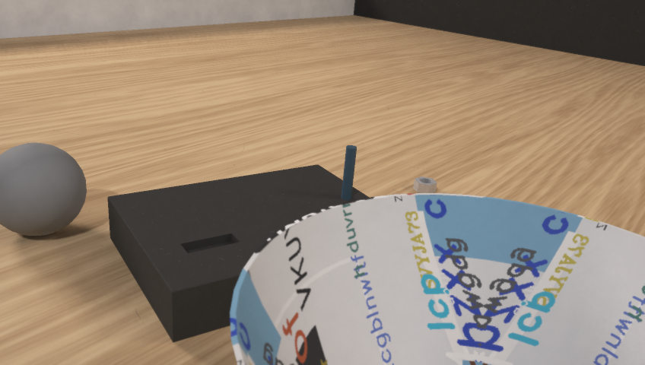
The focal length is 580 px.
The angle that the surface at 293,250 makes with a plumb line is 24 degrees.
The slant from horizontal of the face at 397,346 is 54 degrees.
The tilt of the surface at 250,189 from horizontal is 0 degrees.
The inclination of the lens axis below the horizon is 23 degrees.
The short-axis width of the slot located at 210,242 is 1cm.
